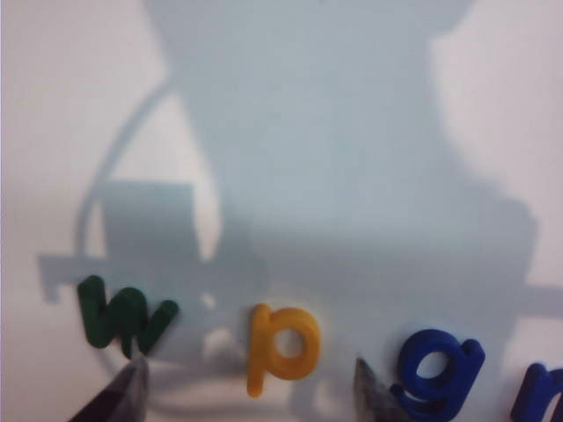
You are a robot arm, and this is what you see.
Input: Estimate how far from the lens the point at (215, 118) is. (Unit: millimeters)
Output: 116
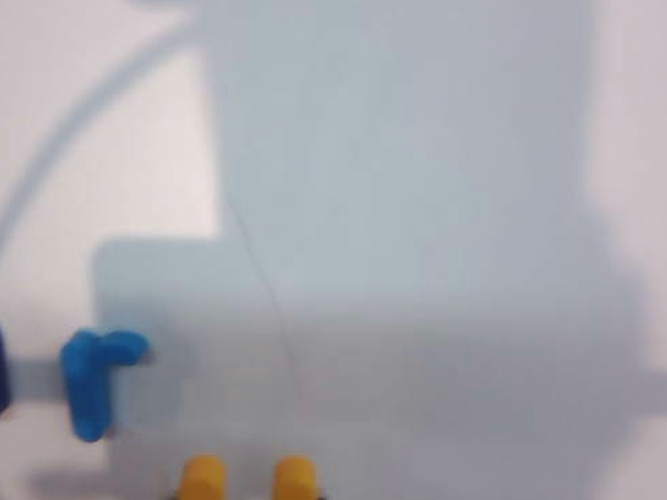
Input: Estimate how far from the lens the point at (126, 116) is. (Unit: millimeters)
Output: 117
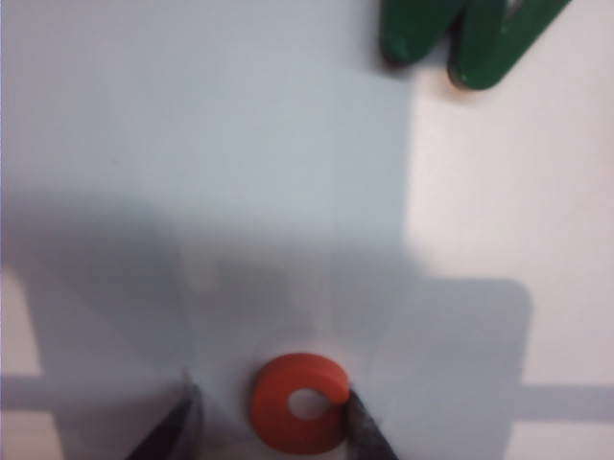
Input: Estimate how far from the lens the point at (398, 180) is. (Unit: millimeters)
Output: 85
